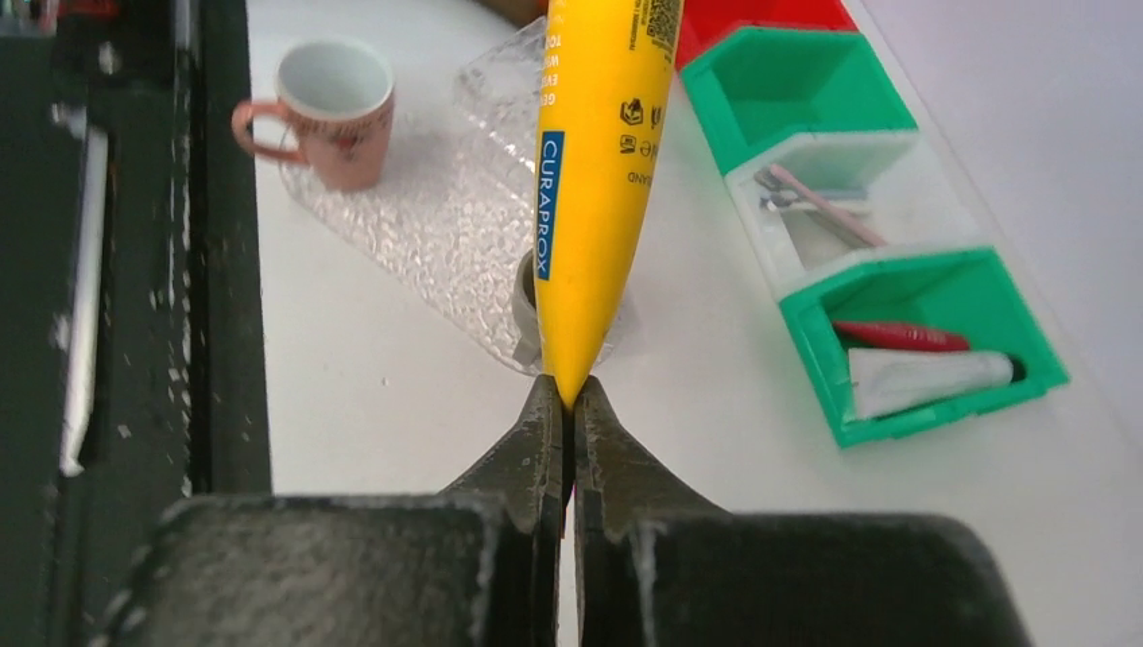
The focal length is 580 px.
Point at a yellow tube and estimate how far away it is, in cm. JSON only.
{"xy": [612, 37], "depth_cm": 11.5}
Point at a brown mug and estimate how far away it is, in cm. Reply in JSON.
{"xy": [334, 74], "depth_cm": 37.6}
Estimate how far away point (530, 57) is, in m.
0.423
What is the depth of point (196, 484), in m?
0.325
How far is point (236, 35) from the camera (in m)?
0.470
